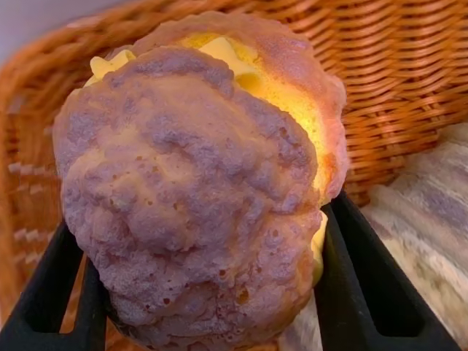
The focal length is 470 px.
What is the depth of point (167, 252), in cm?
9.2
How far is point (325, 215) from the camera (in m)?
0.110
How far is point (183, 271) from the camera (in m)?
0.093
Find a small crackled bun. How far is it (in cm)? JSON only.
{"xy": [187, 166], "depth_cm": 8.9}
